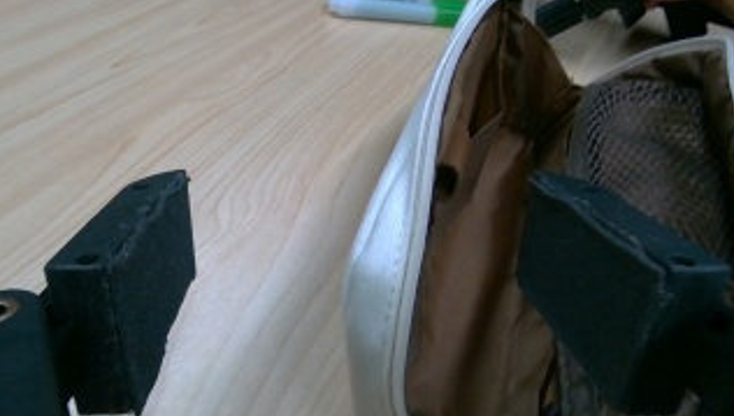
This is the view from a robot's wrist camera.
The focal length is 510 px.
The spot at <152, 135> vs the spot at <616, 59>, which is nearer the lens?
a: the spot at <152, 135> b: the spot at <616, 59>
a
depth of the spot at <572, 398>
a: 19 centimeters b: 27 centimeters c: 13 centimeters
c
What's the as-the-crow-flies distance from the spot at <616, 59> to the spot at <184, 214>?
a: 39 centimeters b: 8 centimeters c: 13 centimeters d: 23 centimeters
a
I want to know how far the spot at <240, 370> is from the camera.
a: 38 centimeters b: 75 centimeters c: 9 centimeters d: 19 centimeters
d
